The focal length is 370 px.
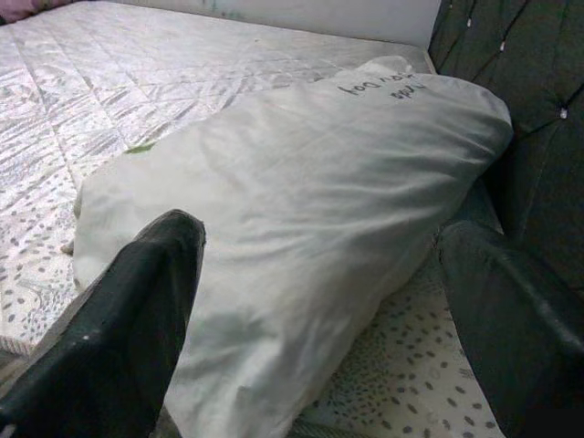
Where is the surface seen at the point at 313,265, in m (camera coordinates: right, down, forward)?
(0.016, 0.036, 0.270)

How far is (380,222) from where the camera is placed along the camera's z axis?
32.2 centimetres

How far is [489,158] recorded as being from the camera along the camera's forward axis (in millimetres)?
501

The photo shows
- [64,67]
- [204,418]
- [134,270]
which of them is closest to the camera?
[134,270]

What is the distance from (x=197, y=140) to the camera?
36.9cm

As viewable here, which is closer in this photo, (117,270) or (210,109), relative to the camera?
(117,270)

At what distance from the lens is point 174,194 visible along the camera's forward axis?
322 millimetres

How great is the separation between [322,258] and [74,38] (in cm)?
111.7

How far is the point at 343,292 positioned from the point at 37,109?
0.707 metres

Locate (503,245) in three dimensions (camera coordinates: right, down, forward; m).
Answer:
(0.046, 0.006, 0.080)

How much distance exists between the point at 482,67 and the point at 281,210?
621 mm

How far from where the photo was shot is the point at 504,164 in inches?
21.72

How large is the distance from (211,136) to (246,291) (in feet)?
0.589

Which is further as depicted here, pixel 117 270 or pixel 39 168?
pixel 39 168

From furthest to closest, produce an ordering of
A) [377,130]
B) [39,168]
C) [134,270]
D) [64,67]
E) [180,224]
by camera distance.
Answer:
[64,67]
[39,168]
[377,130]
[180,224]
[134,270]

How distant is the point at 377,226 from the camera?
31.6 cm

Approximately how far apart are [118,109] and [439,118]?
0.586 meters

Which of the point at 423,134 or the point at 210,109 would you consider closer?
the point at 423,134

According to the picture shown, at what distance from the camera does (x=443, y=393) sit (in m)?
0.336

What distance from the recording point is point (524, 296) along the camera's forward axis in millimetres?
68

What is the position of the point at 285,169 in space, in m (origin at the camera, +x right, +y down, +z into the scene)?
(-0.006, -0.041, 0.329)

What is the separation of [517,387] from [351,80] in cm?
47.7

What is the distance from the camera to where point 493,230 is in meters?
0.089
